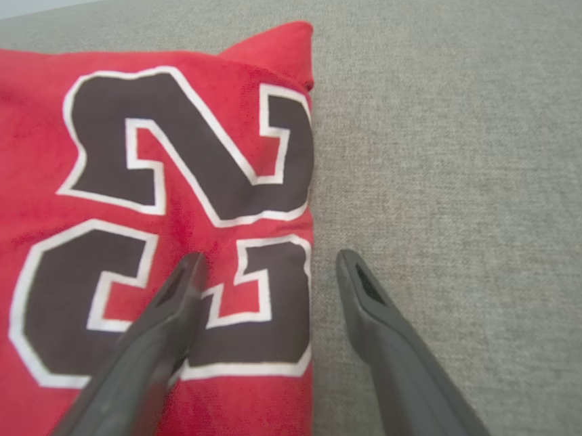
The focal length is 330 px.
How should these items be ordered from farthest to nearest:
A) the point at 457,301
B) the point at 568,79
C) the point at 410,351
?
the point at 568,79
the point at 457,301
the point at 410,351

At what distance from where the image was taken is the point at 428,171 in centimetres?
11.9

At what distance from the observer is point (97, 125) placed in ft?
0.34

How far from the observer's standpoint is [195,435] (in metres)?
0.07

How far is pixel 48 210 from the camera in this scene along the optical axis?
93mm

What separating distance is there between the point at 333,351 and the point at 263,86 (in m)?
0.08

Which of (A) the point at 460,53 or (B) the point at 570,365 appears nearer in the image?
(B) the point at 570,365

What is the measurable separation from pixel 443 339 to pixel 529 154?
76 millimetres

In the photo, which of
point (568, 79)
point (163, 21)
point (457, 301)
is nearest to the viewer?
point (457, 301)

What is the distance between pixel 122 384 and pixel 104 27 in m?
0.27

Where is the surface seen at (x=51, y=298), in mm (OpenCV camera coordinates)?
(-62, 21, 81)

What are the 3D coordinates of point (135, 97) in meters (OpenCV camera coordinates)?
(-0.048, -0.037, 0.104)

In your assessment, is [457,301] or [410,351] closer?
[410,351]

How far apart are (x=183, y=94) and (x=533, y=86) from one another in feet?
0.45

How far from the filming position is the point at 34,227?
89mm

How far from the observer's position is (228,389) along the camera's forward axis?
0.239ft

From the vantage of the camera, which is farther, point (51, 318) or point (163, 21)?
point (163, 21)

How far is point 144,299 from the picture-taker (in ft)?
0.30

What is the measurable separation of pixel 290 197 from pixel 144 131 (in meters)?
0.05

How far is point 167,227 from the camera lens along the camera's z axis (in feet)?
0.34

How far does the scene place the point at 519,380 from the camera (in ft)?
0.26

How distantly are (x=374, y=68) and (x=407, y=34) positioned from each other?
3.6 cm

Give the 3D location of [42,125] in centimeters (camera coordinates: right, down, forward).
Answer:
(-8.2, -3.1, 10.8)
